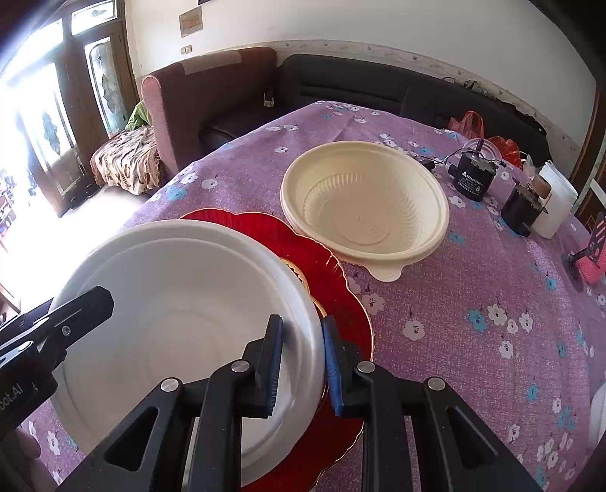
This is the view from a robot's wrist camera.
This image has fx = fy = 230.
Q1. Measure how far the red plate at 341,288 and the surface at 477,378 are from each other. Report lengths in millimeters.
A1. Roughly 140 millimeters in a straight line.

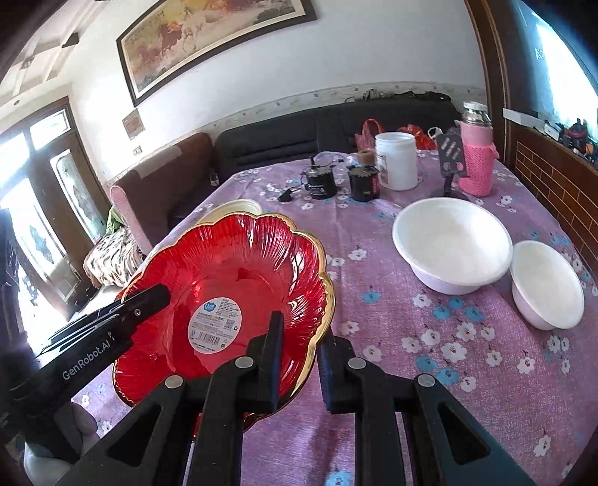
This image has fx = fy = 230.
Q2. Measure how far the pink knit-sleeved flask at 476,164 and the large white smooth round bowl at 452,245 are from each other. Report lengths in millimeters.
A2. Roughly 202 millimeters in a straight line.

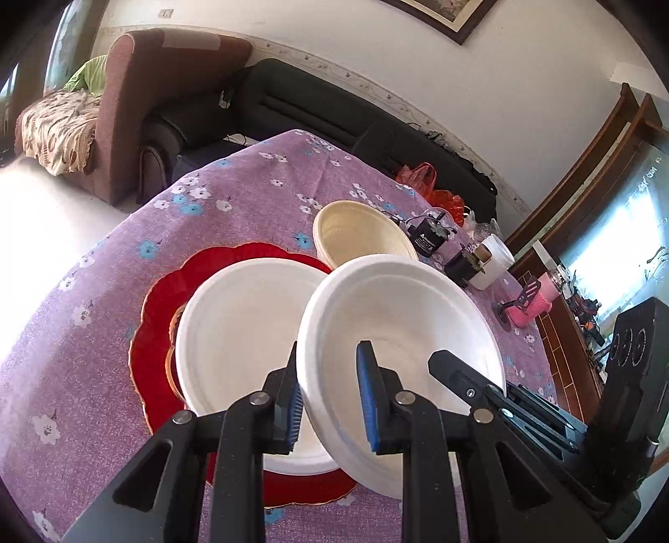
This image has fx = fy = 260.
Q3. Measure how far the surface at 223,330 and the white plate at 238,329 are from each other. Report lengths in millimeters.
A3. Roughly 11 millimeters in a straight line.

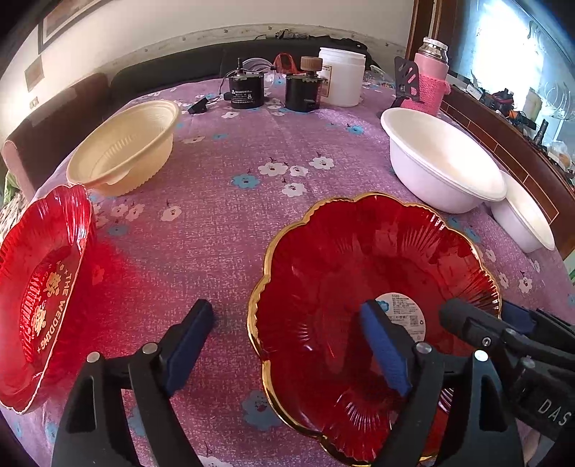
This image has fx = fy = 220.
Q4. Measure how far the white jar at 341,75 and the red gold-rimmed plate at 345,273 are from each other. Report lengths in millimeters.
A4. Roughly 333 millimeters in a straight line.

